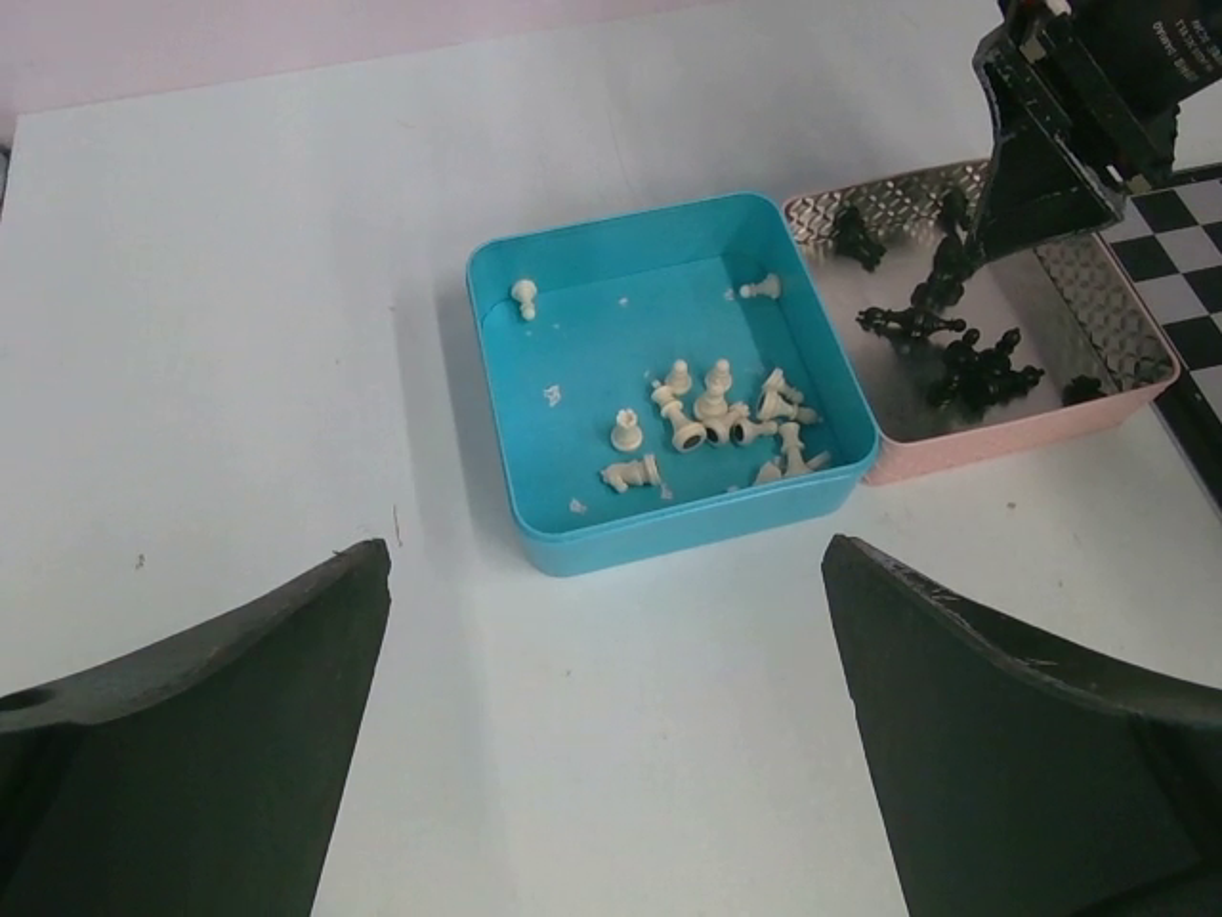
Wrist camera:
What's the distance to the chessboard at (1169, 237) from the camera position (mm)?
466 mm.
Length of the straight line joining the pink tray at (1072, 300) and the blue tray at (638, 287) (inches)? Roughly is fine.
Around 10 in, point to point.
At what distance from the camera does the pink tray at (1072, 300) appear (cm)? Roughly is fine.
45 cm from the camera.
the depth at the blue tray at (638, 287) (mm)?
Roughly 471 mm from the viewpoint.
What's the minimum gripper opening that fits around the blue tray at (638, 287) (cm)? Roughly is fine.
I'd estimate 20 cm.
